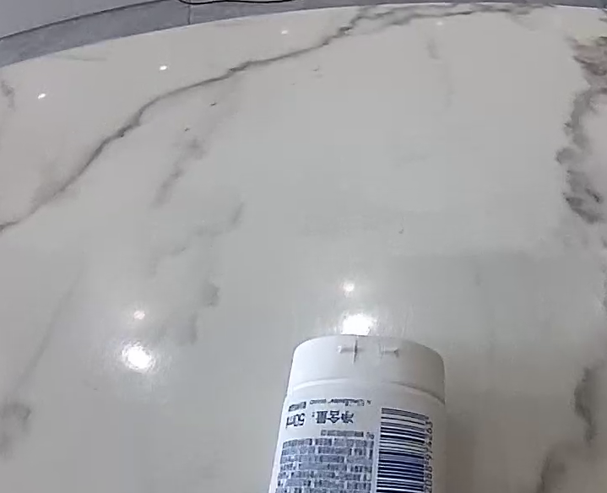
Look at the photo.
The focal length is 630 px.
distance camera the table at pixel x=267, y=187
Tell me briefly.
Around 25.9 centimetres.
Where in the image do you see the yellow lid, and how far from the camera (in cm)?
I can't see the yellow lid here.
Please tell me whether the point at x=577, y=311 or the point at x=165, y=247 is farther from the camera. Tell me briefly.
The point at x=165, y=247 is farther.
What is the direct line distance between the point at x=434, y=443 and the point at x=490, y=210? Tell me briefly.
Straight line: 12.3 centimetres.
